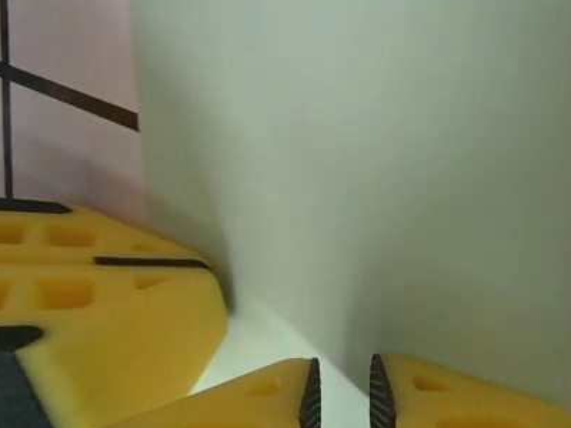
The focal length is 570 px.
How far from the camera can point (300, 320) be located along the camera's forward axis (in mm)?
107

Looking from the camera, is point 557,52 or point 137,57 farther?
point 137,57

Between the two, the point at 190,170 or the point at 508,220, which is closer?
the point at 508,220

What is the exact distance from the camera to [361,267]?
9.4 centimetres

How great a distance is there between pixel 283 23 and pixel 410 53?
24 millimetres

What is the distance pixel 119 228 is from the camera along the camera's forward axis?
0.408ft

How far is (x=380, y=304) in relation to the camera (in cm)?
9.4

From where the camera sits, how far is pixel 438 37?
77mm

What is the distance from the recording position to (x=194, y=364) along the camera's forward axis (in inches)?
4.38

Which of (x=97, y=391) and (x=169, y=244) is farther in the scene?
(x=169, y=244)

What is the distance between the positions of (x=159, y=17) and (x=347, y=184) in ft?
0.170

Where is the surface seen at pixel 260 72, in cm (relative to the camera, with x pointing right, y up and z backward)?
(-0.4, 2.5, -9.7)

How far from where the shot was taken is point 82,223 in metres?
0.123

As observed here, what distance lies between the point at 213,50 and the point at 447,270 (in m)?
0.057

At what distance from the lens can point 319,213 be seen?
97 millimetres

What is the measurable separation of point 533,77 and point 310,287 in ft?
0.173

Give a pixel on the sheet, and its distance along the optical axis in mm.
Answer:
(379, 113), 85 mm

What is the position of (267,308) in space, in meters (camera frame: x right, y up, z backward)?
(-0.003, -0.018, -0.112)
